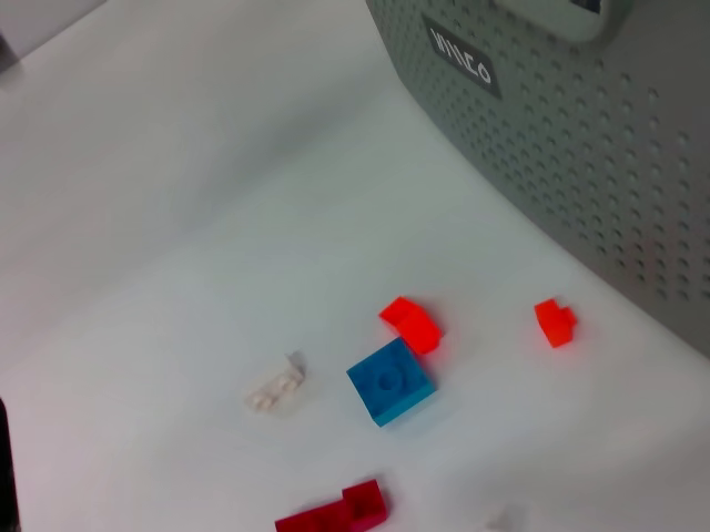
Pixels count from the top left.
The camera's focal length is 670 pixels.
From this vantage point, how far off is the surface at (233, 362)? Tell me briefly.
The surface at (233, 362) sits about 37.5 cm away.
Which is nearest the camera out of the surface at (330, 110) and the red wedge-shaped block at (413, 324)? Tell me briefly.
the red wedge-shaped block at (413, 324)
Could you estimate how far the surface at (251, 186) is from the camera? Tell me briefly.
45.1 cm.
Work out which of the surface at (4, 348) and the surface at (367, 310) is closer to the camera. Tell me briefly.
Going with the surface at (367, 310).
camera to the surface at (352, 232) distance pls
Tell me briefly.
About 39.4 cm.
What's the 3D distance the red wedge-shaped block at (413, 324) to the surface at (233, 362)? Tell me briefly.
Around 11.1 cm, point to point.
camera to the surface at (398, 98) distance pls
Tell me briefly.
That's 44.2 cm.
